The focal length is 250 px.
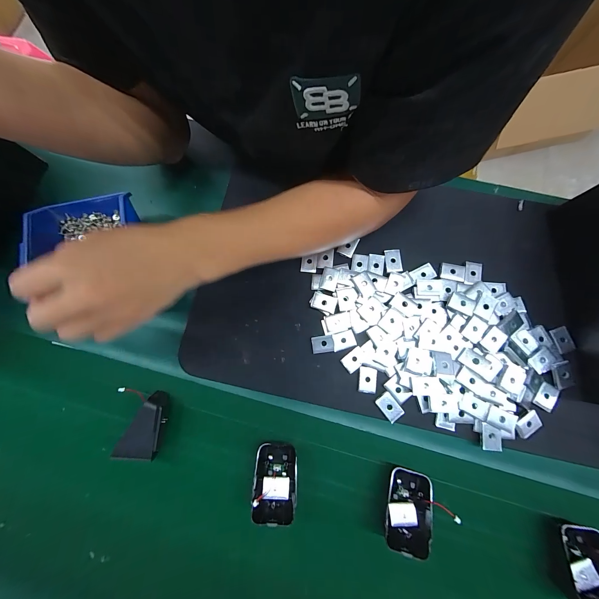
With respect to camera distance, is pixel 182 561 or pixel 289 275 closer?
pixel 289 275

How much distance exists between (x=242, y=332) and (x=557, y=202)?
41.5 centimetres

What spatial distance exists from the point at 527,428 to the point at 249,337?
32.1 cm

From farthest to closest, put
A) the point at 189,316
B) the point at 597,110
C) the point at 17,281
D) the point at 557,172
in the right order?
the point at 557,172
the point at 597,110
the point at 189,316
the point at 17,281

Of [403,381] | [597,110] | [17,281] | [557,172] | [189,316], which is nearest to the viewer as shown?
[17,281]

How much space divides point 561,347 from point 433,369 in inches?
6.09

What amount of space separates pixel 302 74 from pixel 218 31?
0.058 m

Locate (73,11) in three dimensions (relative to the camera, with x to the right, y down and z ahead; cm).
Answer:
(-16.3, -20.8, 18.3)

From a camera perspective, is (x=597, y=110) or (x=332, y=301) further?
(x=597, y=110)

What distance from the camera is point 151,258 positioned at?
0.678 ft

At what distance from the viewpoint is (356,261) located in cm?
31.5

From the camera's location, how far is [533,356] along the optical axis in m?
0.283

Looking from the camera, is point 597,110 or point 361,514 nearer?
point 361,514

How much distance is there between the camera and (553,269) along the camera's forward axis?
0.306 metres

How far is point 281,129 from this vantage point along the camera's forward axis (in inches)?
8.32

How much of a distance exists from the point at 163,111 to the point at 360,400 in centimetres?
38.6

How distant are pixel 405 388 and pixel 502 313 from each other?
143 mm

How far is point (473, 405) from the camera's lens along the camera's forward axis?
0.270 meters

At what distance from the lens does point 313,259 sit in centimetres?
31.5

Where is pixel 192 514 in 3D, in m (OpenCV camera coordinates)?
(-0.198, 0.396, 0.467)

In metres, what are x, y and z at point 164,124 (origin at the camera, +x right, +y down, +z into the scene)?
(-0.151, -0.195, 0.282)

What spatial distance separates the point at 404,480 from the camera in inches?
10.95

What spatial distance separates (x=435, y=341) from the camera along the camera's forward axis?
0.279m
